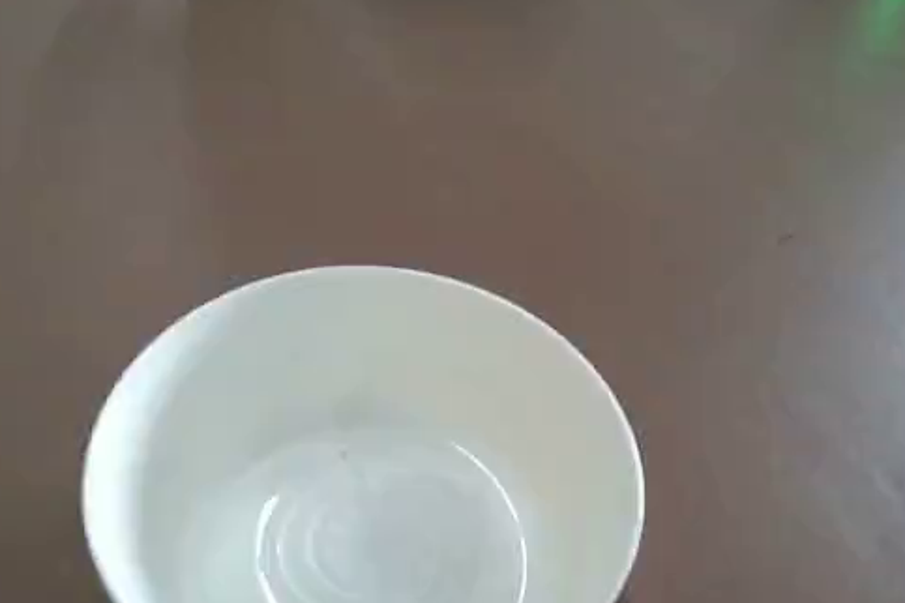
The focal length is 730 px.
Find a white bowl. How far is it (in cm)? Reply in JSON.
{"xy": [362, 484], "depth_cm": 18.3}
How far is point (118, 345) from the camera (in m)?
0.23
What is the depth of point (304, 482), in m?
0.18
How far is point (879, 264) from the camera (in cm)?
29.3
